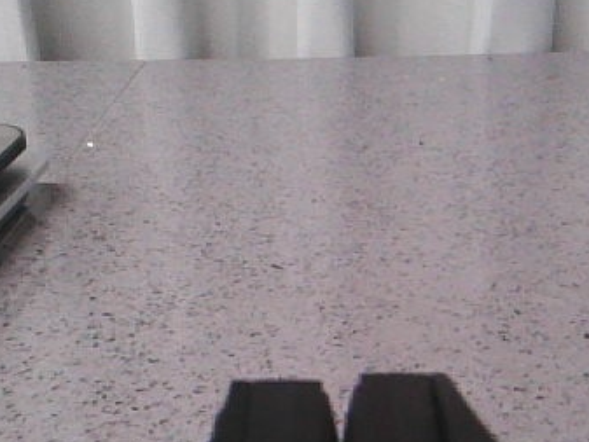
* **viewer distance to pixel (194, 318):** 328 millimetres
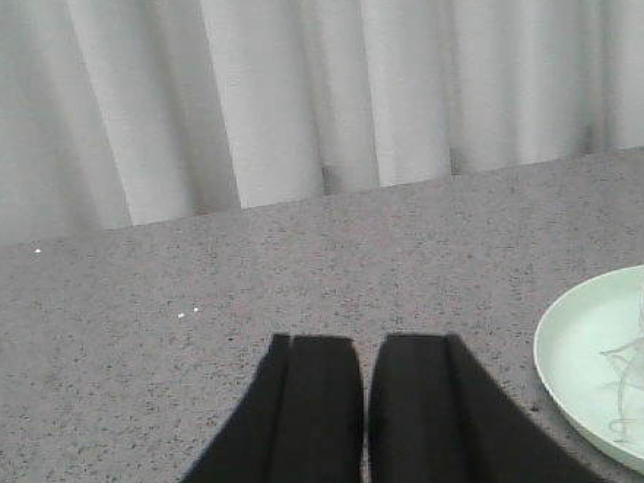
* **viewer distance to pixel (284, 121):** 670 millimetres
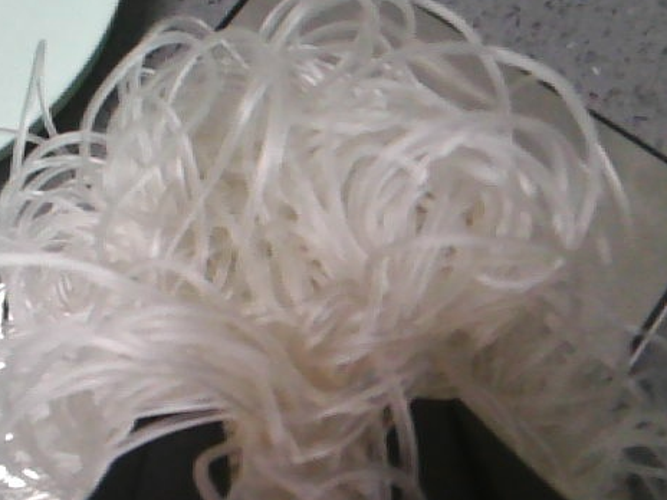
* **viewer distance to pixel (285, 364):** 106 millimetres
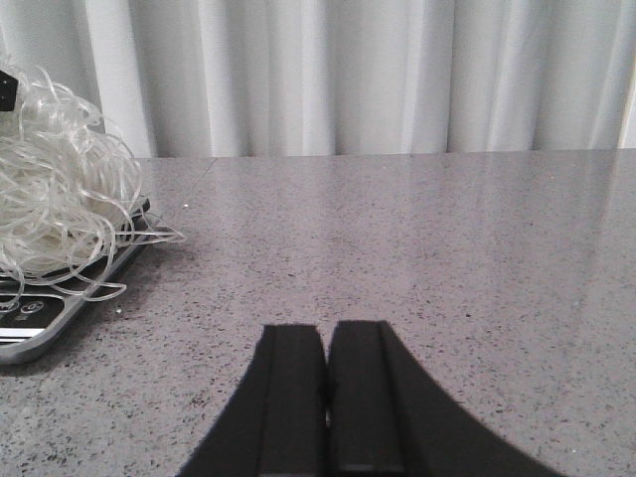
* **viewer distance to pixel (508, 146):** 702 millimetres
